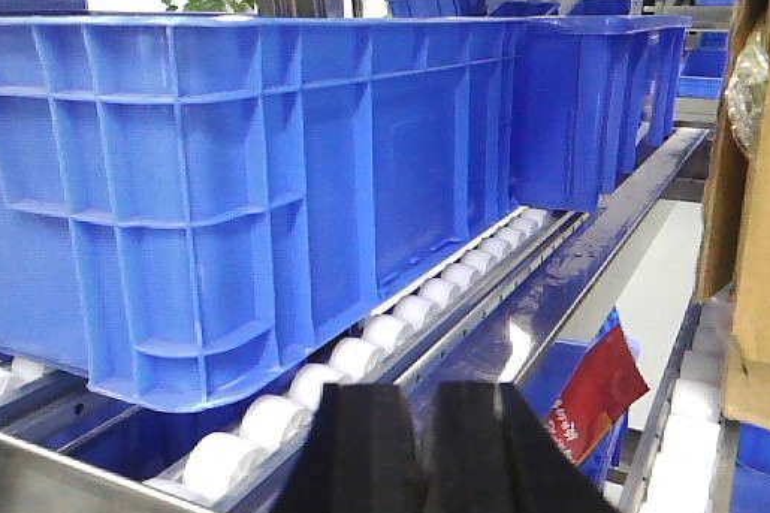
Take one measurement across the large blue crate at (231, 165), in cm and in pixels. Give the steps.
True size ≈ 16.0 cm
Endpoints: (231, 17), (231, 401)
Size in the image = 401 - 17 = 384 px
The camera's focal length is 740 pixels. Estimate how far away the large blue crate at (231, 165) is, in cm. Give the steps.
Depth = focal length · true size / size in the image = 740 · 16.0 / 384 = 30.8 cm
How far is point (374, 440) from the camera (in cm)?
9.3
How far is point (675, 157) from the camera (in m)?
0.802
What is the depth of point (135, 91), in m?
0.278
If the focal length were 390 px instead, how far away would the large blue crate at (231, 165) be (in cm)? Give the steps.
Depth = focal length · true size / size in the image = 390 · 16.0 / 384 = 16.2 cm
